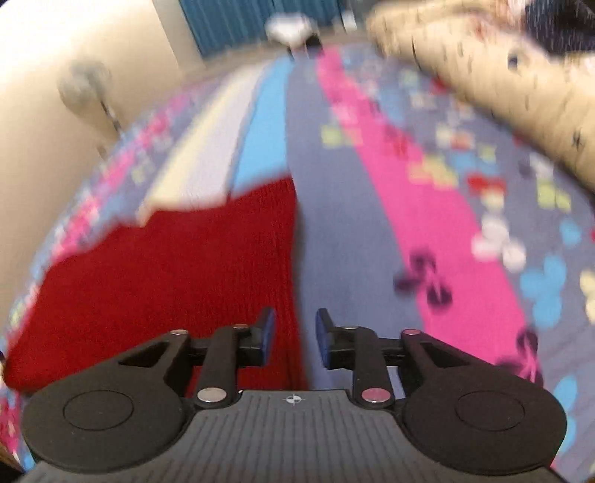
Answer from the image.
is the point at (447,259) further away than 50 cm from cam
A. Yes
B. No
B.
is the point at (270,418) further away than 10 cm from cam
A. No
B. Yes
A.
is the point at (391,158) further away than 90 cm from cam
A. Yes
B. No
B.
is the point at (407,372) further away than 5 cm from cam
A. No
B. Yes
B.
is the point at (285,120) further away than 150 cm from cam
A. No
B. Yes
A.
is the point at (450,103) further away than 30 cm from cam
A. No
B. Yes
B.
